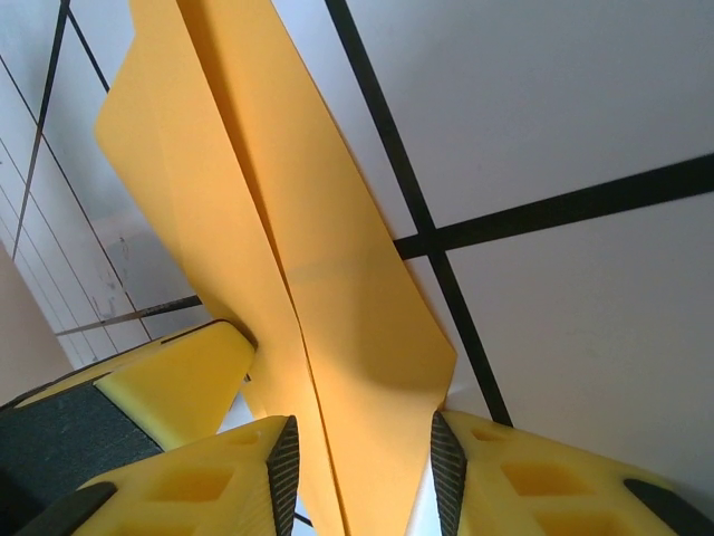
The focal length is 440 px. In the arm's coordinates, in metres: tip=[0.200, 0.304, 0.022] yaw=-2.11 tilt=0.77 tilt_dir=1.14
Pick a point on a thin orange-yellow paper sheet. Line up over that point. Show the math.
Thin orange-yellow paper sheet: pixel (257, 200)
Spot straight below the gripper: (397, 407)
Error right in the picture ~ -0.042 m
Error up in the picture ~ 0.039 m
Picture right, in the arm's axes = (cos(yaw), sin(yaw)) = (cos(-2.11), sin(-2.11)) = (-0.513, -0.858)
Picture up, in the arm's axes = (-sin(yaw), cos(yaw)) = (0.858, -0.513)
Move = error right * picture right + error up * picture up = -0.042 * (-0.513, -0.858) + 0.039 * (0.858, -0.513) = (0.055, 0.016) m
Target = tip + move = (0.200, 0.304) + (0.055, 0.016) = (0.255, 0.320) m
Distance to move = sqrt(0.055**2 + 0.016**2) = 0.057 m
Lined up before the move (within 0.02 m)? 0.057 >= 0.02, so no
